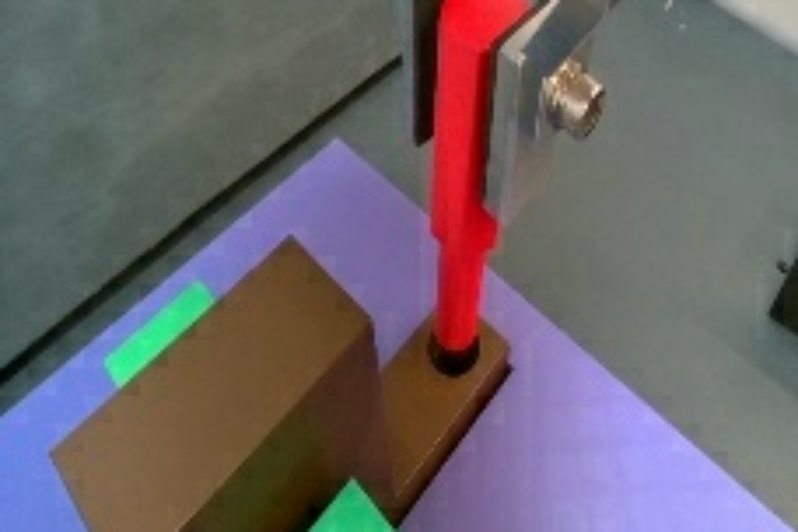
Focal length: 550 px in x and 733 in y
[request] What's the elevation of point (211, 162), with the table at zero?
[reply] 1.7 cm.
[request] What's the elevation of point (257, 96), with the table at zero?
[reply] 2.7 cm.
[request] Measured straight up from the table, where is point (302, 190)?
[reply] 5.4 cm.
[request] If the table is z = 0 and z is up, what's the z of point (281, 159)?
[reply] 0.0 cm.
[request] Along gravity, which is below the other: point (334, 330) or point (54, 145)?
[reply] Point (54, 145).
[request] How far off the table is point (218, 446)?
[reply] 13.2 cm.
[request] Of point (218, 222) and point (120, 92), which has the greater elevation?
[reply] Point (120, 92).
